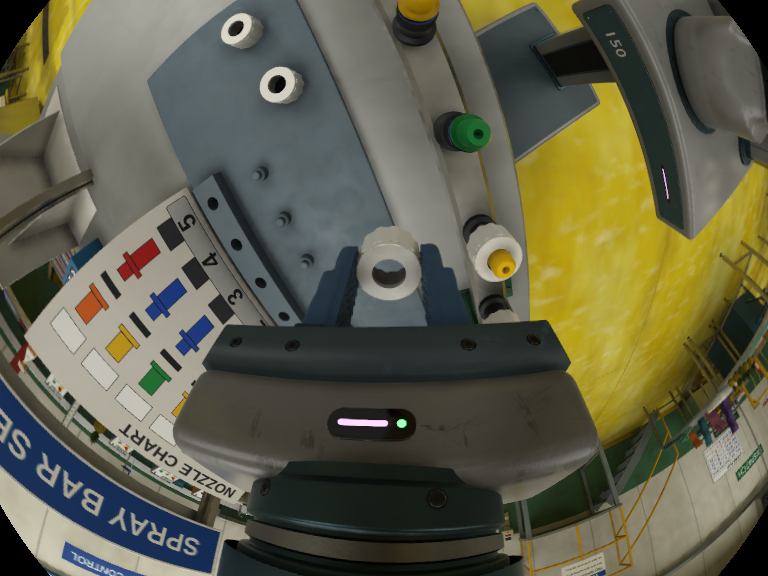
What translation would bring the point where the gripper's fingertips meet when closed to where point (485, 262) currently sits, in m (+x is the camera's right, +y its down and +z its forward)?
(0.069, 0.000, 0.016)

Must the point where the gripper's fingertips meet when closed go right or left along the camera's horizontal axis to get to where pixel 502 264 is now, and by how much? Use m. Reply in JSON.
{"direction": "right", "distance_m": 0.075}

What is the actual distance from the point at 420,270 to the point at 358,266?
3.4 centimetres

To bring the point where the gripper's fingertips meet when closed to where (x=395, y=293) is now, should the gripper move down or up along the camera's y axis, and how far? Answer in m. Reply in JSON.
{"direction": "down", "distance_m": 0.021}

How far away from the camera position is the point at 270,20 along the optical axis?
0.155m

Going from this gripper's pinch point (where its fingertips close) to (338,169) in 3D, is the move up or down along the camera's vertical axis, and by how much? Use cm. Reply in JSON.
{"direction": "up", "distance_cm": 10.6}

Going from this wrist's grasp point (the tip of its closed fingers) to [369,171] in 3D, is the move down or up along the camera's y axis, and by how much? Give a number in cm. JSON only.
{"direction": "up", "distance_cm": 10.3}

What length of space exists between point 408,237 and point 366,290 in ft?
0.128

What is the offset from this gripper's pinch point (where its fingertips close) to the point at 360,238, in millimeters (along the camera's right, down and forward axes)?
(-31, -39, 139)

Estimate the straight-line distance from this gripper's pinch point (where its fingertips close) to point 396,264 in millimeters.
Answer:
158

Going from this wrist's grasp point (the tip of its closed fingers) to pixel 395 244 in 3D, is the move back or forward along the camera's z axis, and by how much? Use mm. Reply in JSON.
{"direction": "back", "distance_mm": 26}

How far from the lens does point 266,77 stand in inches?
6.97

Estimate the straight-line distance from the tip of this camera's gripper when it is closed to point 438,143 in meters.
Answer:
0.102

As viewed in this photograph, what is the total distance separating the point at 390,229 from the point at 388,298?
41mm

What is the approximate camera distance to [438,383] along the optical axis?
61 mm

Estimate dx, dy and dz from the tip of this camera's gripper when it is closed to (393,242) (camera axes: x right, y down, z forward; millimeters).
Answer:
(1, -6, -24)

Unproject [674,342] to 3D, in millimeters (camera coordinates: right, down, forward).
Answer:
(3184, 597, 1600)

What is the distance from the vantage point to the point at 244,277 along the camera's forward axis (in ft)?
1.043

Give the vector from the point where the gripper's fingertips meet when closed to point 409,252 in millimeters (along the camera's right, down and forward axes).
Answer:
(10, -1, -24)

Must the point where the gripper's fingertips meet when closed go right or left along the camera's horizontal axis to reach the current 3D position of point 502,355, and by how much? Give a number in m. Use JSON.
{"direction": "right", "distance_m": 0.029}
